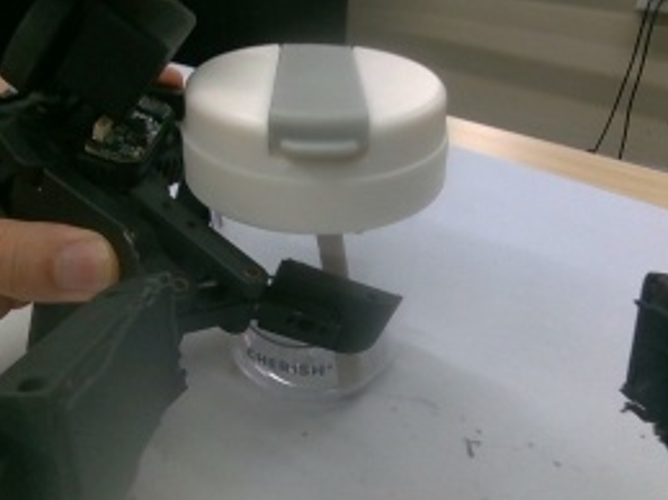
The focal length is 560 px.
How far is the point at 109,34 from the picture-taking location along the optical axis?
0.14 meters

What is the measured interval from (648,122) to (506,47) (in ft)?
1.28

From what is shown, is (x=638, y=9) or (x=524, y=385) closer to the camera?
(x=524, y=385)

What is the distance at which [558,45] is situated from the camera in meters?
1.35

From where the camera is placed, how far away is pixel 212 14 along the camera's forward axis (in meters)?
1.02

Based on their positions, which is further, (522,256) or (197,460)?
(522,256)

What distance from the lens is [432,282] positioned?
0.27 m

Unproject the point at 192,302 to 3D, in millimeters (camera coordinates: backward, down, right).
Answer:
(-143, 14, -36)

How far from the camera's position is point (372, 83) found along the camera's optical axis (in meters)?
0.16

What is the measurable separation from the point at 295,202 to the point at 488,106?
149.0 cm

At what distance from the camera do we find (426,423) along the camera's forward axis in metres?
0.20

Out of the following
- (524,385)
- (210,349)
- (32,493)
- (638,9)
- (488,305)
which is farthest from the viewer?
(638,9)

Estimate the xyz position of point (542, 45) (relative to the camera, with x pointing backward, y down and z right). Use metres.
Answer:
(-1.368, -0.502, 0.514)

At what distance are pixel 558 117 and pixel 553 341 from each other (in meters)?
1.34

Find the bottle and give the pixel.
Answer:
(318, 132)

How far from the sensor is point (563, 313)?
0.828 feet

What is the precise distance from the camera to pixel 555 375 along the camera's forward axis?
0.22 metres

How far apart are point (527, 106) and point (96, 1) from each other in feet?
4.83
